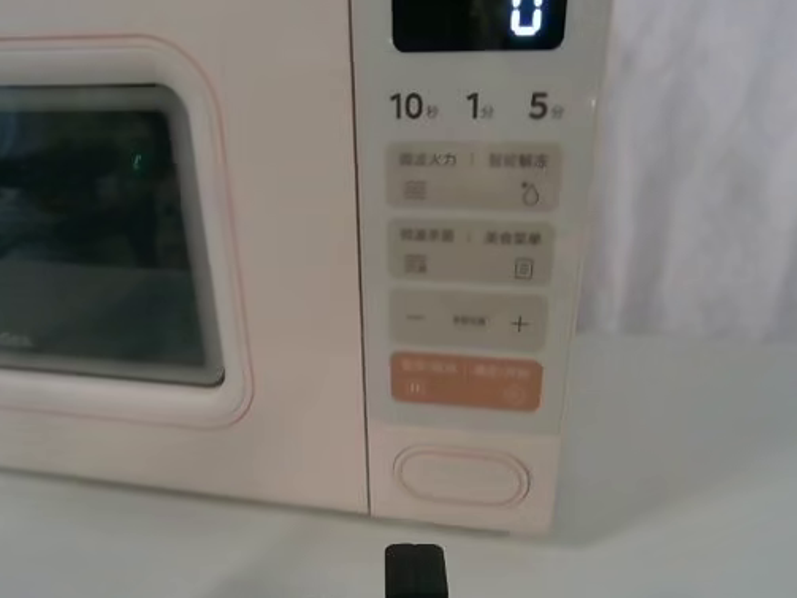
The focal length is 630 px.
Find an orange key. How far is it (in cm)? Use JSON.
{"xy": [463, 383], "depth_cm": 24.6}
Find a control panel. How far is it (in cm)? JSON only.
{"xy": [466, 246], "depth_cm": 22.2}
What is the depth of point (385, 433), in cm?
26.5
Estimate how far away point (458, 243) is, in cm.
22.2
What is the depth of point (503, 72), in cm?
19.5
